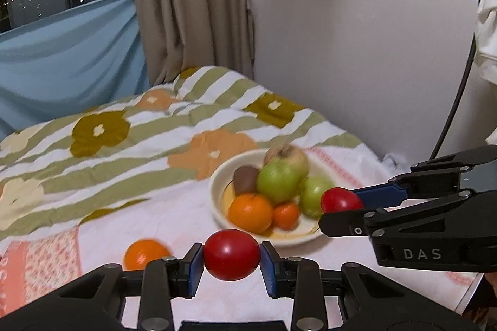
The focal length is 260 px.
If a point cloud filter discards everything nearer than a cutoff distance, which of the tiny orange at (286, 214) or the small red tomato at (232, 252) could survive while the other is cut?
the tiny orange

If the small red tomato at (232, 252) were perfectly sharp in this shot, would any blur on the tiny orange at (286, 214) come from it being in front of the focus or behind the focus?
behind the focus

